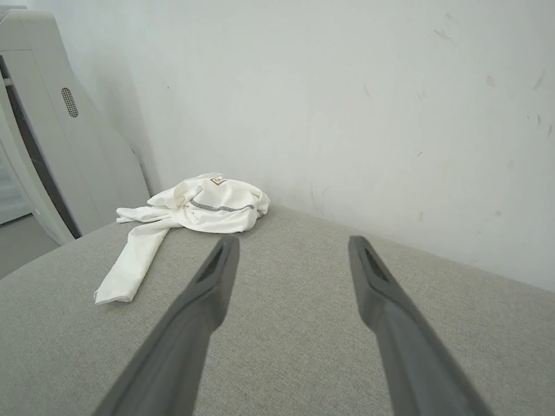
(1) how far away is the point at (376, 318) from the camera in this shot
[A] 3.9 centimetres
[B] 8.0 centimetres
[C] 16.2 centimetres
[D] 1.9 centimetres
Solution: [B] 8.0 centimetres
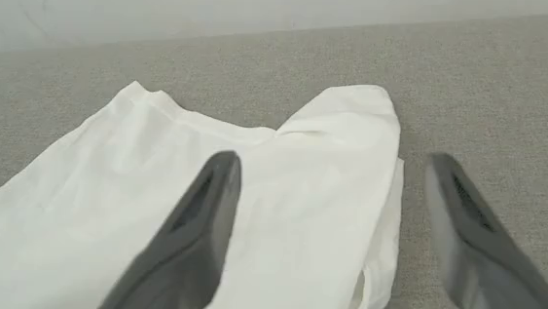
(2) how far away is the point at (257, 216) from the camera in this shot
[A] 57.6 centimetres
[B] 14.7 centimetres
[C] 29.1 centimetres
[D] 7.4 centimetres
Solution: [C] 29.1 centimetres
